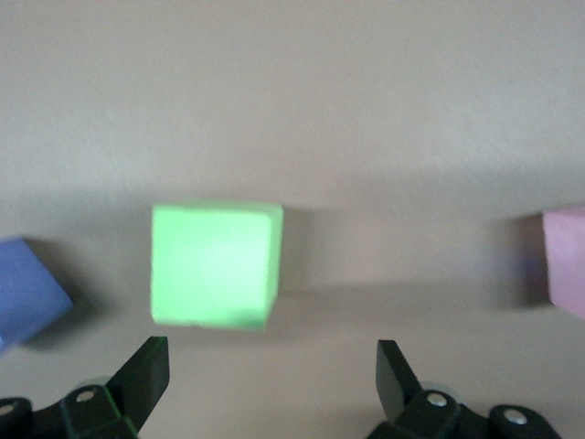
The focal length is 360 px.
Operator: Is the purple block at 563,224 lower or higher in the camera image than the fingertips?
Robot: higher
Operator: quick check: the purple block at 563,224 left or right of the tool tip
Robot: right
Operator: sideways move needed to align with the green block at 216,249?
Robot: left: 1.2 in
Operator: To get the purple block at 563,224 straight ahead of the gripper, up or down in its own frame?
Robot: up
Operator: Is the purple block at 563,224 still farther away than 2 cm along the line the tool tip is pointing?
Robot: yes
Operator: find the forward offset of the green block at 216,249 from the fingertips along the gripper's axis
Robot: 0.7 in
